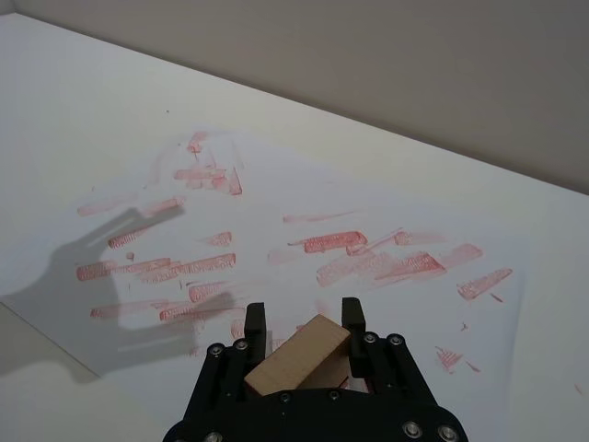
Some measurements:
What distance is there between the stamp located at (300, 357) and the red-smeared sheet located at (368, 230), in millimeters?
129 millimeters
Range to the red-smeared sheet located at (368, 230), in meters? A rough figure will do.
0.25 meters
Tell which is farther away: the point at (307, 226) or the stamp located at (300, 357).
the point at (307, 226)
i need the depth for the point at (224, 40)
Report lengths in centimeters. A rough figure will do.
39 centimeters
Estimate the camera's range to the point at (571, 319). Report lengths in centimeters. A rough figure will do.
21 centimeters
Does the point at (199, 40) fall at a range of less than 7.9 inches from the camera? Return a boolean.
false
